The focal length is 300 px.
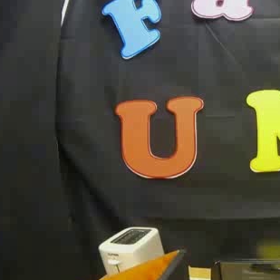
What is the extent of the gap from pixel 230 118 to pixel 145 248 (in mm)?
501

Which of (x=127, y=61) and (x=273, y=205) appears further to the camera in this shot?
(x=127, y=61)

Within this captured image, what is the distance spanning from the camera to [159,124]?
93.8 centimetres

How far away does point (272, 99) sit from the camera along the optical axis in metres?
0.792

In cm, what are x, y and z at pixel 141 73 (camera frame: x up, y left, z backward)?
(25.3, 0.3, -98.2)

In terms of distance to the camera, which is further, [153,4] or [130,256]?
[153,4]

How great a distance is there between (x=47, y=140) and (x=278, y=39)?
0.850 metres

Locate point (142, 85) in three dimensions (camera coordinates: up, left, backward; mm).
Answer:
(206, -3, -977)

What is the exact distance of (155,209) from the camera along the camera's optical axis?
3.025 feet

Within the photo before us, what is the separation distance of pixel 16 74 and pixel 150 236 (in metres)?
0.701

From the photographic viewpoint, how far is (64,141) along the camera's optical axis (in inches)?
40.23

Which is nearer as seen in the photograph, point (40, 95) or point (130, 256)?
point (130, 256)

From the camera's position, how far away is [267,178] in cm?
78.1

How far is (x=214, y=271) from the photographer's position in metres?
0.507

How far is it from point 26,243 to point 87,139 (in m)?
0.459

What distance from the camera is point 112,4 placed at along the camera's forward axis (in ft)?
3.433

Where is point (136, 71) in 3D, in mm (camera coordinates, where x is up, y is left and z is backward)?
(266, 23, -991)

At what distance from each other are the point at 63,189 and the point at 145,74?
1.724ft

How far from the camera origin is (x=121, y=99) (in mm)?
1004

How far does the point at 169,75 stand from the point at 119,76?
0.627ft

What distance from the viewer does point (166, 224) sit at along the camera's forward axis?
2.965 feet
